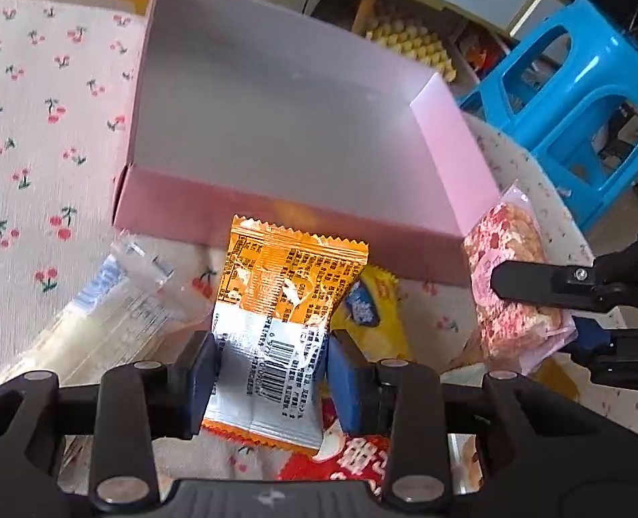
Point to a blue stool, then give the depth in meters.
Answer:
(583,93), 0.857 meters

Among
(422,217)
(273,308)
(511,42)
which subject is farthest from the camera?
(511,42)

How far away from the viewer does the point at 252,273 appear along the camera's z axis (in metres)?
0.133

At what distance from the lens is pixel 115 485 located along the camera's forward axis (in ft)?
0.197

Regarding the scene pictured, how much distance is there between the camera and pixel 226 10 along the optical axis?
0.329m

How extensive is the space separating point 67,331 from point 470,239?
182mm

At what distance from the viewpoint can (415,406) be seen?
0.286 feet

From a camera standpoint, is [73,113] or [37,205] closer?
[37,205]

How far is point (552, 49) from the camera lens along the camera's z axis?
1.197 m

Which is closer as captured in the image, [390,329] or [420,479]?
[420,479]

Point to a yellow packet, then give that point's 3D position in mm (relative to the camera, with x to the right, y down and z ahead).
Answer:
(375, 315), at (27, 27, 235)

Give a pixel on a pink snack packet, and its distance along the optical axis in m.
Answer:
[509,254], 0.214 m

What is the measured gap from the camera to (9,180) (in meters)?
0.212

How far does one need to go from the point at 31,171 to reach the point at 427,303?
0.792 ft

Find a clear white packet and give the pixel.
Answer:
(113, 322)

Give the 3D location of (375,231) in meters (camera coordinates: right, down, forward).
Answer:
(0.029, -0.014, 0.258)

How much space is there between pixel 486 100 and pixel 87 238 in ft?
3.483

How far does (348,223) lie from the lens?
248 mm

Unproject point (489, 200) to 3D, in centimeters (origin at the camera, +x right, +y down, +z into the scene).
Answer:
(12.3, -4.0, 34.4)

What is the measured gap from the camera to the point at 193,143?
284 mm

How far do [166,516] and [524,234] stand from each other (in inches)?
8.03

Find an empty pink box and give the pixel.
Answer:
(288, 201)
